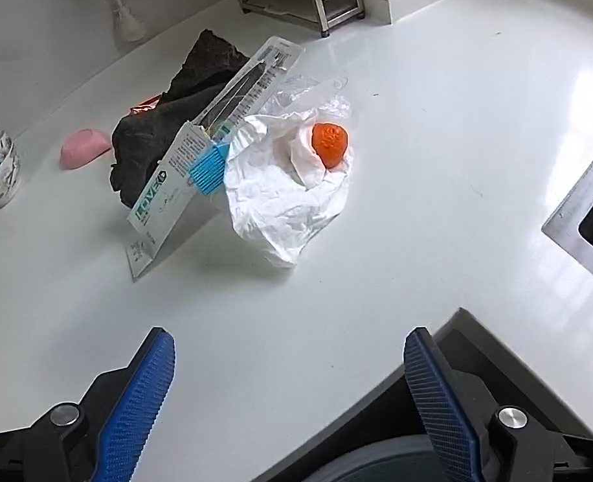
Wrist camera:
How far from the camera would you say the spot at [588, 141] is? Roughly 30.1 cm
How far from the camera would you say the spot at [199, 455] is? Roughly 23.4 cm
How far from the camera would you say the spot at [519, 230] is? Roughly 27.2 cm
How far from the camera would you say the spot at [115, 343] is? Roughly 29.8 cm
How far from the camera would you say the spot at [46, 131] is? Roughly 53.0 cm
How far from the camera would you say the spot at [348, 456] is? Roughly 27.5 cm
